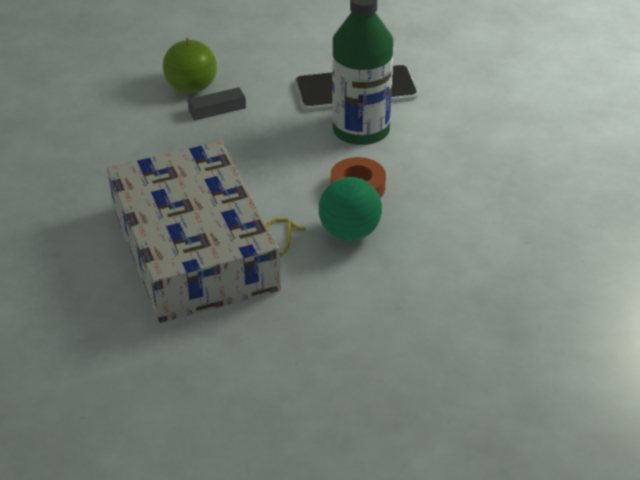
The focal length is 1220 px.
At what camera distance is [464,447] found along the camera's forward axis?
1083mm

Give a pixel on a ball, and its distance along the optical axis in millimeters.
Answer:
[350,209], 1242 millimeters

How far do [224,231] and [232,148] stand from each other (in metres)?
0.218

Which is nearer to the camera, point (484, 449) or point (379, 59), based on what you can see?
point (484, 449)

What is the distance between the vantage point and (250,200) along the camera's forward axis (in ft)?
4.097

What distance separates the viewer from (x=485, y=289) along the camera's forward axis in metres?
1.232

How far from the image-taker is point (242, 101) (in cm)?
145.7

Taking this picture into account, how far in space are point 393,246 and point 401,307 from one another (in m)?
0.090

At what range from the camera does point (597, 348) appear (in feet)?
3.840

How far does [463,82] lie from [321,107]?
0.185 metres

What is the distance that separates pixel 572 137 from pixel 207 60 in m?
0.440

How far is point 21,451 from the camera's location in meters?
1.083

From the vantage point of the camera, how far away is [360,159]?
1361 mm

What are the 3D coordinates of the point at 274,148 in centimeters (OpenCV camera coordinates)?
(-5.2, -10.5, 140.8)

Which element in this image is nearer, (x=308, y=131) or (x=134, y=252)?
(x=134, y=252)

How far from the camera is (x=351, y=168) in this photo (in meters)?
1.354

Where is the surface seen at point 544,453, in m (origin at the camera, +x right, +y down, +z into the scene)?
(0.198, 0.188, 1.077)

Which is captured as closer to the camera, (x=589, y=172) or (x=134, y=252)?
(x=134, y=252)
